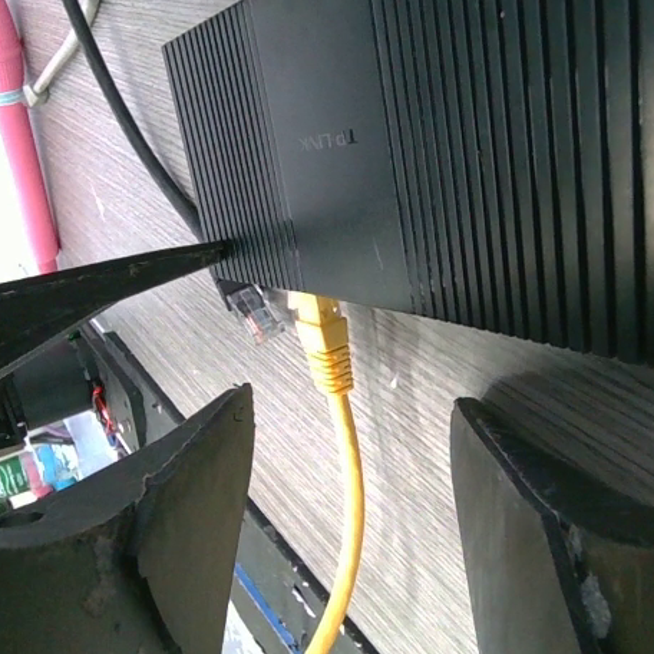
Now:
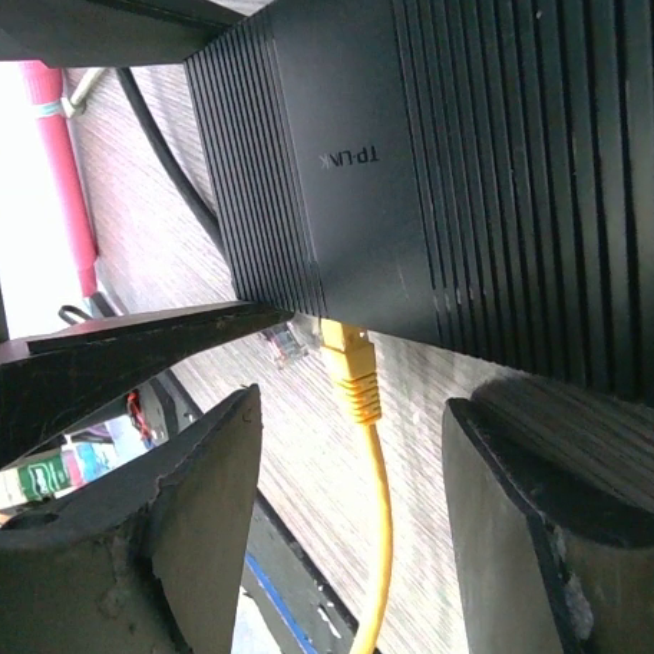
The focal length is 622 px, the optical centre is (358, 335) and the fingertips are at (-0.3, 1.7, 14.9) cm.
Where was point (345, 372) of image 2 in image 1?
[320, 345]
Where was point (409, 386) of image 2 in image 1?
[386, 354]
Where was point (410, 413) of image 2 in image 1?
[388, 380]
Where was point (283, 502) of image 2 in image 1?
[257, 486]
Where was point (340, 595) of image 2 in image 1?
[315, 573]
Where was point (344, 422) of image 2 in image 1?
[319, 395]
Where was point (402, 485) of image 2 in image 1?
[375, 450]
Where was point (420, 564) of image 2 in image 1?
[394, 528]
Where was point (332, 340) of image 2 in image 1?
[307, 315]
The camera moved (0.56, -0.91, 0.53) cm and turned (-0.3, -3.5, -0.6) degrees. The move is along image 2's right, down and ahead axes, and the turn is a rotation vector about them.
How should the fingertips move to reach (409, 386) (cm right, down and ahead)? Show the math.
In image 1: (386, 354)
Lens distortion: small
Corrected for the turn = (386, 354) rotated by (0.3, 3.5, 0.6) degrees = (424, 351)
Shift in y = 351 - 386 = -35 px
Pixels from centre = 351 - 335 = 16 px
Depth = (focal length * move down - pixels from centre * move ahead) / shift = (622 * (-0.91) - 16 * 0.53) / (-35) = (-566.02 - 8.48) / (-35) = -574.5 / (-35) = 16.4 cm
Right of the camera = (x - centre x) * depth / focal length = (409 - 358) * 16.4 / 622 = 1.3 cm
Down from the camera = (y - centre y) * depth / focal length = (386 - 335) * 16.4 / 622 = 1.3 cm
From the fingertips = (right, down, depth) - fingertips = (1.3, 1.3, 16.4) - (-0.3, 1.7, 14.9) = (1.6, -0.4, 1.5) cm
If I closed now, would that point be between the fingertips? maybe
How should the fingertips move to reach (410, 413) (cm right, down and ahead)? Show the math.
In image 1: (388, 380)
Lens distortion: small
Corrected for the turn = (388, 380) rotated by (0.3, 3.5, 0.6) degrees = (426, 377)
Shift in y = 377 - 413 = -36 px
Pixels from centre = 377 - 335 = 42 px
Depth = (focal length * move down - pixels from centre * move ahead) / shift = (622 * (-0.91) - 42 * 0.53) / (-36) = (-566.02 - 22.26) / (-36) = -588.28 / (-36) = 16.3 cm
Right of the camera = (x - centre x) * depth / focal length = (410 - 358) * 16.3 / 622 = 1.4 cm
Down from the camera = (y - centre y) * depth / focal length = (413 - 335) * 16.3 / 622 = 2.0 cm
From the fingertips = (right, down, depth) - fingertips = (1.4, 2.0, 16.3) - (-0.3, 1.7, 14.9) = (1.7, 0.3, 1.4) cm
If I closed now, would that point be between the fingertips? maybe
